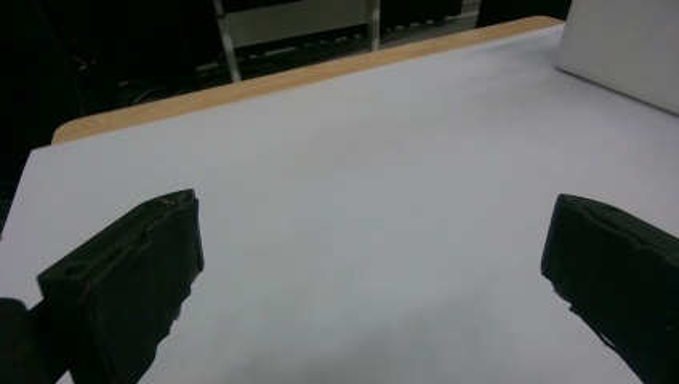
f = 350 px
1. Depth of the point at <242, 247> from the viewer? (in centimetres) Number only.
23.4
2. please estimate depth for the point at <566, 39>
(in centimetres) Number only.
39.2
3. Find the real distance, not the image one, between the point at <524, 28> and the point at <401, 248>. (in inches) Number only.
21.9
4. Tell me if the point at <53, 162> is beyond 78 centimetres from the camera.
No.
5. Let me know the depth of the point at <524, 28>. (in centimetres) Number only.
59.0
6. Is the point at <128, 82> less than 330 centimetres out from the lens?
Yes.
